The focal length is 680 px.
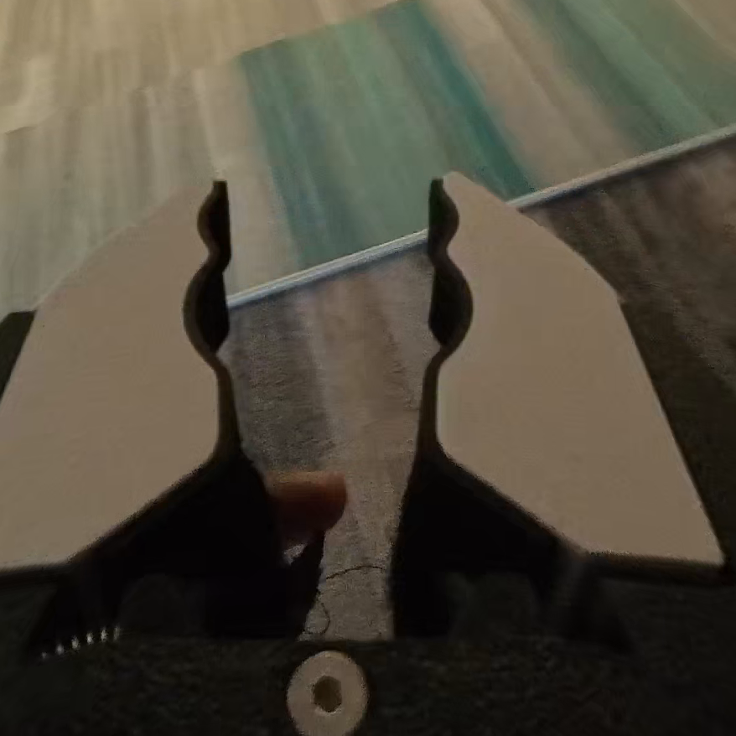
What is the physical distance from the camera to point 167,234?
10.4 cm

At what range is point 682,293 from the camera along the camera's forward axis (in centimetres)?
144.0

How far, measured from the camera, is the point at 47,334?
88mm

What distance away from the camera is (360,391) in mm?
1464

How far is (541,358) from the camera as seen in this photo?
8.7cm
